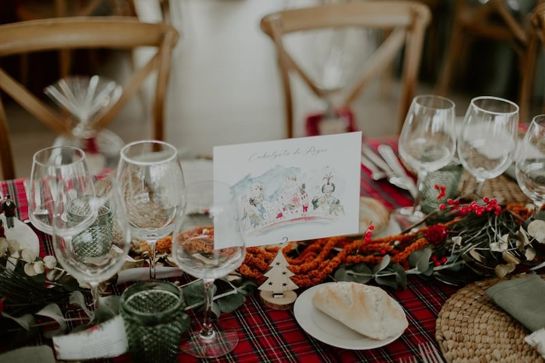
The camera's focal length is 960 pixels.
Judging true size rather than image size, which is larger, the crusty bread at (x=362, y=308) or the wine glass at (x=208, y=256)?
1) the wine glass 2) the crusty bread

1)

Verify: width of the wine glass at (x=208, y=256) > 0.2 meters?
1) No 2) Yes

1)

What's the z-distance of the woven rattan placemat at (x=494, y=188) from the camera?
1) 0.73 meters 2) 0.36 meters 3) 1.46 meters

3)

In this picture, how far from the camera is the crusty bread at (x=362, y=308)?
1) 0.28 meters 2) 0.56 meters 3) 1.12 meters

3)

